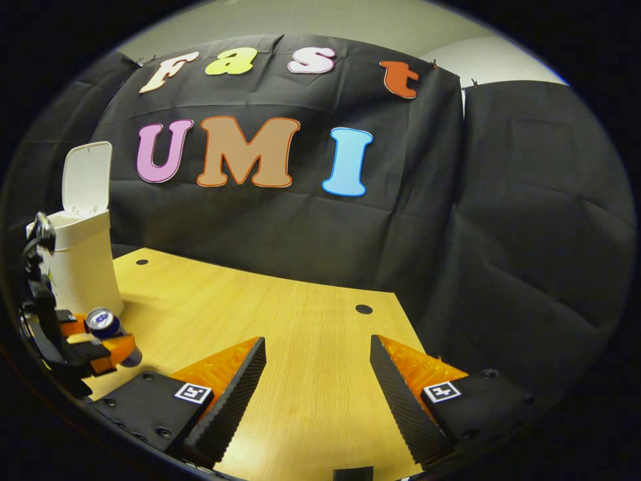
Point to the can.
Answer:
[102,323]

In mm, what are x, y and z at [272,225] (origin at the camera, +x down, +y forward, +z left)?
(-65, 784, 174)

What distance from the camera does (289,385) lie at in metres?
0.304

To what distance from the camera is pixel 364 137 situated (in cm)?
73.3

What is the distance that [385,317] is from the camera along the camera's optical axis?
1.969ft

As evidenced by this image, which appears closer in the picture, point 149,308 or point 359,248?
point 149,308

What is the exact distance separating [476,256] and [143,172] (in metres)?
1.368

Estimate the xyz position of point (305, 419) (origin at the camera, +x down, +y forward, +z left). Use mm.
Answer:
(313, 229, 20)

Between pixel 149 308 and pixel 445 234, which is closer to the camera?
pixel 149 308

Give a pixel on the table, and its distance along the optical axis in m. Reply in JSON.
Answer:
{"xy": [292, 321], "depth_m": 0.516}

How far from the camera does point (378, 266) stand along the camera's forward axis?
33.02 inches

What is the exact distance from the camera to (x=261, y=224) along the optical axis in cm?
78.1

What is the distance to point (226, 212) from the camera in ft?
2.501

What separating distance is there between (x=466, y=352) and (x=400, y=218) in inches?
25.58

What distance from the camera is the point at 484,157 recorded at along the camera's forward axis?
631mm

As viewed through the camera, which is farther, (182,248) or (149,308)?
(182,248)

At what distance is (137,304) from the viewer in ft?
1.326

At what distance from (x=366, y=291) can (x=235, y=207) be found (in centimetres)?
59.7

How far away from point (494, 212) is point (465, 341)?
546 millimetres
